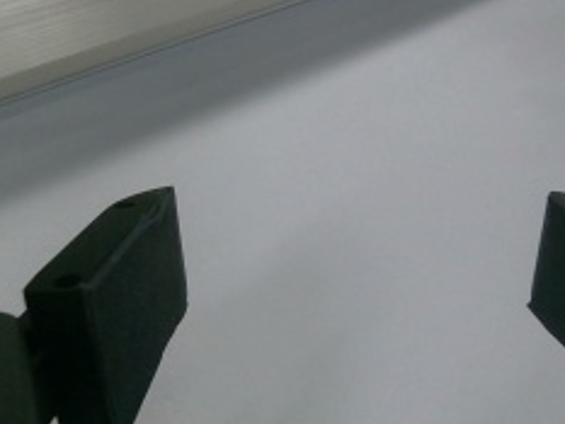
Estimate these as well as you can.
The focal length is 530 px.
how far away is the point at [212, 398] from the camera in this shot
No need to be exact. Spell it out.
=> One hundred sixty-four millimetres
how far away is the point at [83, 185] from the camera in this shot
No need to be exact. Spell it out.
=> Two hundred two millimetres
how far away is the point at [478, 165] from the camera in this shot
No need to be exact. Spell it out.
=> Two hundred forty millimetres
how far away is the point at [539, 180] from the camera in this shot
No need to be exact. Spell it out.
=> Two hundred forty-one millimetres
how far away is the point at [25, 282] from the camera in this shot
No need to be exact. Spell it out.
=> One hundred seventy-seven millimetres
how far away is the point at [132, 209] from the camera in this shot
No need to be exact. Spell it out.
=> Ninety-six millimetres
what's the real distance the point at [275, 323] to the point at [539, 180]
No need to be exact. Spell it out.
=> One hundred forty-eight millimetres
